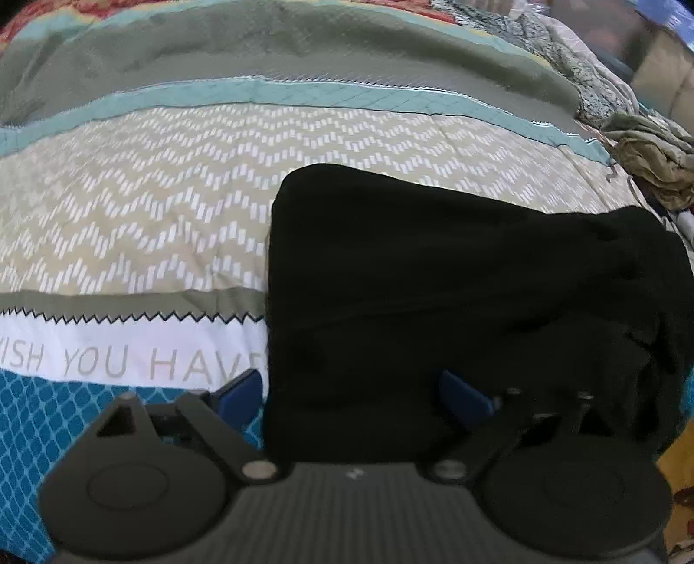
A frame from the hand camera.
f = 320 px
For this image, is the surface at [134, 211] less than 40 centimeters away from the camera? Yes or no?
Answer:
yes
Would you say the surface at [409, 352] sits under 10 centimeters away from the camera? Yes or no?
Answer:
no
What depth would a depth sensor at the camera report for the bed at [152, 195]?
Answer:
I'd estimate 20 centimeters.
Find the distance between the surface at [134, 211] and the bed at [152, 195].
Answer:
~2 centimeters
